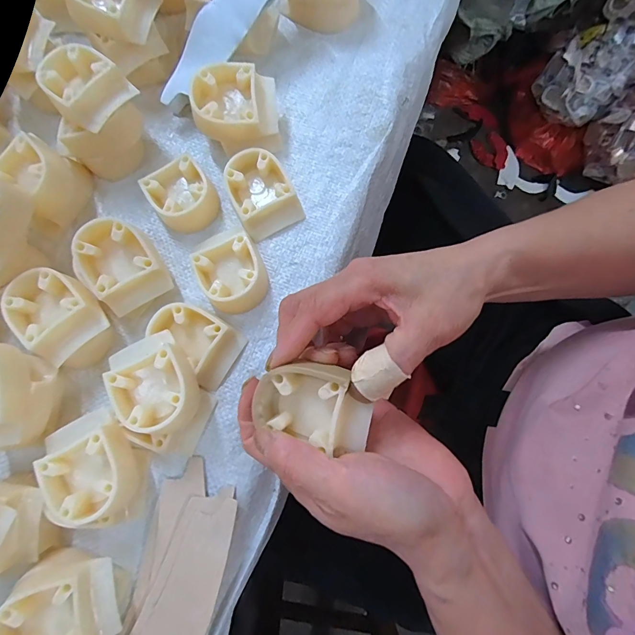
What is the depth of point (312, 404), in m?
0.190
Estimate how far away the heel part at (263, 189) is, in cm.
28.5
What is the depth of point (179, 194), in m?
0.278
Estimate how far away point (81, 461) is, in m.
0.224
